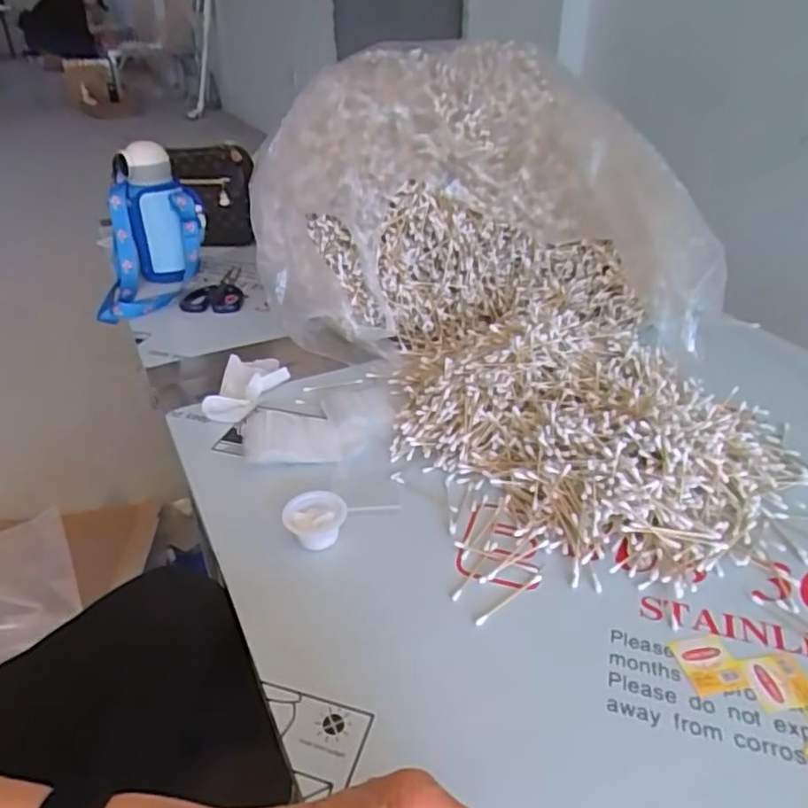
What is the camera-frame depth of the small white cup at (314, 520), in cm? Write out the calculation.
Opposite edges: (281, 516), (347, 516)
True size parallel to the image plane ≈ 5.8 cm
Size in the image = 347 - 281 = 66 px
Focal length ≈ 640 px
Depth = focal length · true size / size in the image = 640 · 5.8 / 66 = 56.2 cm
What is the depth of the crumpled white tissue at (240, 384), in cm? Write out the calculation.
Opposite edges: (205, 417), (274, 358)
True size parallel to the image plane ≈ 10.6 cm
Size in the image = √((274 - 205)² + (417 - 358)²) = 91 px
Depth = focal length · true size / size in the image = 640 · 10.6 / 91 = 74.5 cm
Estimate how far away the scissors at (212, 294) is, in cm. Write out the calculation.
Opposite edges: (179, 305), (241, 269)
True size parallel to the image plane ≈ 11.5 cm
Size in the image = √((241 - 179)² + (305 - 269)²) = 72 px
Depth = focal length · true size / size in the image = 640 · 11.5 / 72 = 102.2 cm
